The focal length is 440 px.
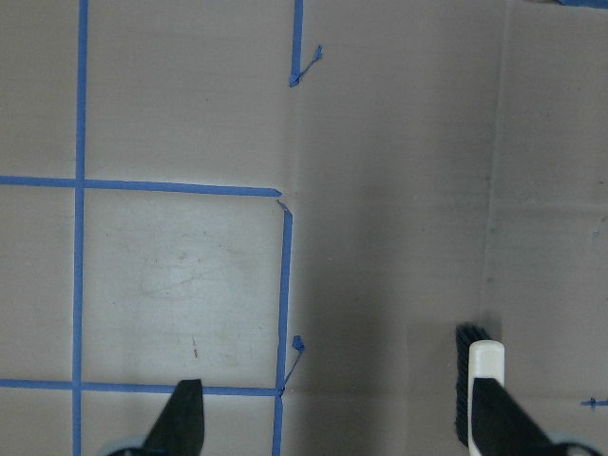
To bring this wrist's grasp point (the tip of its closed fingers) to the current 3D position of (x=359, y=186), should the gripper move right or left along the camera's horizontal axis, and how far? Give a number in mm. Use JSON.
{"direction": "right", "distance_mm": 50}

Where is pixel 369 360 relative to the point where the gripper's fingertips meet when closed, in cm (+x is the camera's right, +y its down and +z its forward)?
(6.3, 10.0, 37.1)

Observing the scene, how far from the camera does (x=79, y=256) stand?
51.0 cm

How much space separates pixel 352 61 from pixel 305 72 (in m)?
0.056

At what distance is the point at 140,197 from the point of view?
0.508 m

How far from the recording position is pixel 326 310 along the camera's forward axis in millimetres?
525

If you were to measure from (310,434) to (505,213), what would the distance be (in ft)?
1.167

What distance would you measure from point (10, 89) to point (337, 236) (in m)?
0.405

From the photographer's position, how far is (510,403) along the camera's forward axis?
125 mm

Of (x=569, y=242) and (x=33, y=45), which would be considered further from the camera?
(x=569, y=242)

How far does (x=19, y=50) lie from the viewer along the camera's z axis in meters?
0.490

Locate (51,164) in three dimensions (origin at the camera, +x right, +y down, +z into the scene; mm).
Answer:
(-290, -74, 501)

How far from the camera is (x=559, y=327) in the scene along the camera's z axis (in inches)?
21.14

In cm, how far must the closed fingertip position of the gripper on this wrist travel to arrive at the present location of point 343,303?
36.8

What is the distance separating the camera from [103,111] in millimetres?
499

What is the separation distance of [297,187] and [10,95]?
1.111ft

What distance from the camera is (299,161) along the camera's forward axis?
0.511m

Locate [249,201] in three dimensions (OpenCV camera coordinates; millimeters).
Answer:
(-66, -33, 513)

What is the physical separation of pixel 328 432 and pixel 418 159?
1.137 feet

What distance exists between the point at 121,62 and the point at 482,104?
1.364ft

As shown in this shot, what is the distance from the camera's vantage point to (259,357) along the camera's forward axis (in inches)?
20.73

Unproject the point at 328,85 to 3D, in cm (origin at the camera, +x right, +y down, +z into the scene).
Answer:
(2.5, -16.5, 50.6)

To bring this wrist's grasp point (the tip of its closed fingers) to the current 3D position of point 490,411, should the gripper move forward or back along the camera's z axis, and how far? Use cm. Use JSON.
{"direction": "back", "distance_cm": 3.0}
